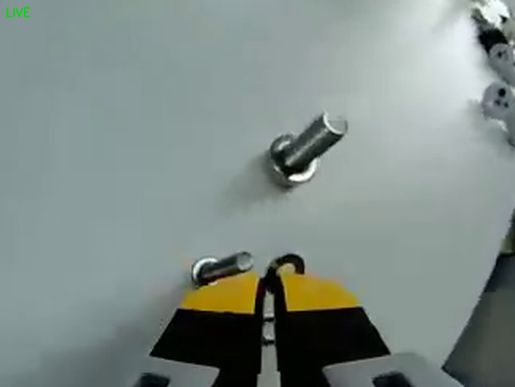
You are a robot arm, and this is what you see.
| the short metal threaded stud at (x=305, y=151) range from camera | 21.2 cm |
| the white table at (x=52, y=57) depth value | 19.7 cm |
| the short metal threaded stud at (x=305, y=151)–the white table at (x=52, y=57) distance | 19.3 cm |
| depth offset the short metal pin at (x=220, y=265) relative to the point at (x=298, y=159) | -5.7 cm |
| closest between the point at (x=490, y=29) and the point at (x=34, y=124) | The point at (x=34, y=124) |
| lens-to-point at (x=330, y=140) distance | 19.6 cm |
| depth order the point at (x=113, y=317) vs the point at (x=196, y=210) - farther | The point at (x=196, y=210) |
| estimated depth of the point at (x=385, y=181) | 29.2 cm |
